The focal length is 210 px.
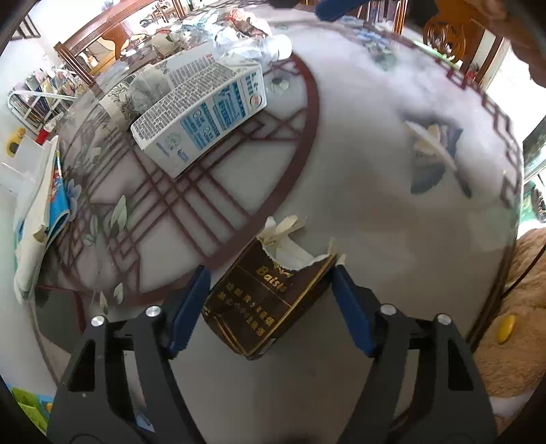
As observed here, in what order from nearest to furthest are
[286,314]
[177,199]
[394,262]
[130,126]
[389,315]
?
[389,315], [286,314], [394,262], [177,199], [130,126]

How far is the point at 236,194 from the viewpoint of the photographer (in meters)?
0.157

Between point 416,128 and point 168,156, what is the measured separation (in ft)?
0.746

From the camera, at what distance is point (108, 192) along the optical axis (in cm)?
17.9

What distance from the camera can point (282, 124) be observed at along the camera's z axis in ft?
0.572

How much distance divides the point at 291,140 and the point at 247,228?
8.1 cm

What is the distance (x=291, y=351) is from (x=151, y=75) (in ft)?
0.819

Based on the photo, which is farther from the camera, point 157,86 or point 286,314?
point 157,86

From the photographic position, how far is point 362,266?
5.08 inches

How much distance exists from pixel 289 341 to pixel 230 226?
3.54 inches

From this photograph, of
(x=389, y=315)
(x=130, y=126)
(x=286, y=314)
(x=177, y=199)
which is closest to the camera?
(x=389, y=315)

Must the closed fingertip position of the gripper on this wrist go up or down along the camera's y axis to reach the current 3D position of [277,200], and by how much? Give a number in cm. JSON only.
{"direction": "up", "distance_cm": 4.5}

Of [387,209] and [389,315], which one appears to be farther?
[387,209]

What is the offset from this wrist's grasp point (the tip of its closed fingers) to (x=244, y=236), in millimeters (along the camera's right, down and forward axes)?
(-18, -19, 15)

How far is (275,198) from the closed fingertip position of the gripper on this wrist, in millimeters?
51

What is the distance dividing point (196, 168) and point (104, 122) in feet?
0.776

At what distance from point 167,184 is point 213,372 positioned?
15.8 cm

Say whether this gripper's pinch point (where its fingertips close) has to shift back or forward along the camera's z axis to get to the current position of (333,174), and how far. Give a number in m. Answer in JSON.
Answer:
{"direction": "forward", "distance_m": 0.022}

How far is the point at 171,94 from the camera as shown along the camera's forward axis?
0.133m

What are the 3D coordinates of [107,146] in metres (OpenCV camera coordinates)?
(-0.221, -0.092, 0.207)

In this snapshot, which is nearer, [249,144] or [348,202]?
[348,202]

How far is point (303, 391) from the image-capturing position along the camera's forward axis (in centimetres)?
10.4

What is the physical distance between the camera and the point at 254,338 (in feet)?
0.312

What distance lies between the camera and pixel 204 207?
0.514 feet

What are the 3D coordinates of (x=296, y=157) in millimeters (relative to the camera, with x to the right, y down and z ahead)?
(20, -45, 161)

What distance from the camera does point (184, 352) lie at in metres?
0.122

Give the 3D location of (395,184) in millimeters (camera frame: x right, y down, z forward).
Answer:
(98, -23, 144)
